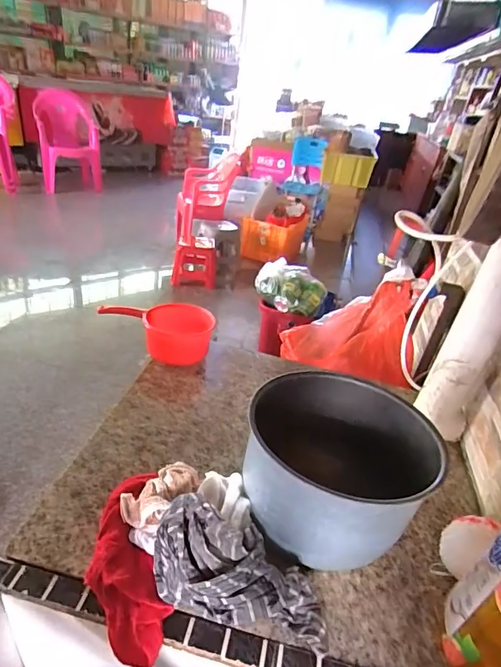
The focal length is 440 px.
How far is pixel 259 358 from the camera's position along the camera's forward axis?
96.8cm

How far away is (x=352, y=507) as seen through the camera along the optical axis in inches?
17.21

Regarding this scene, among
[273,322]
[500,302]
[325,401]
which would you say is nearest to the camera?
[325,401]

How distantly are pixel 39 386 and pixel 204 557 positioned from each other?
1799mm

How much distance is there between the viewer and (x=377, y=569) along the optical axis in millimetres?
532

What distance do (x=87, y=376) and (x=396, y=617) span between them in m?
1.923

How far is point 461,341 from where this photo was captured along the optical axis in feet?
2.517

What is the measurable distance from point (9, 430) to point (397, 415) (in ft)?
5.248

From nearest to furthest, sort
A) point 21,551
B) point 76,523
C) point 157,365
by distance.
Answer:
point 21,551
point 76,523
point 157,365

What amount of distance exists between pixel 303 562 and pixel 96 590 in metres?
0.240

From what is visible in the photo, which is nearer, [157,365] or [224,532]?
[224,532]

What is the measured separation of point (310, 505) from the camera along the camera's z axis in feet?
1.478

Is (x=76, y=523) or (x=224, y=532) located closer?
(x=224, y=532)

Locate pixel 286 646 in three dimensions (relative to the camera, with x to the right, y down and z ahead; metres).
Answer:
(0.039, 0.333, 0.426)

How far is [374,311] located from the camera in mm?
1073

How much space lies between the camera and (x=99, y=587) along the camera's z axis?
0.434 m

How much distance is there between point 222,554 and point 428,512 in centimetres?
34.8

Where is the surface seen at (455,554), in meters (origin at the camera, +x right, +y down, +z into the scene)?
(0.253, 0.277, 0.530)

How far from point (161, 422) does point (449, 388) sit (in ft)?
1.616

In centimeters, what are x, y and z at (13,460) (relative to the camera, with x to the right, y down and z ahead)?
(-88.2, 47.6, 152.3)

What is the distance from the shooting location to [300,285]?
1.515 m

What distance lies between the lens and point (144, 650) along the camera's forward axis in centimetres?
39.7

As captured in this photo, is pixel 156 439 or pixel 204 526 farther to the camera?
pixel 156 439
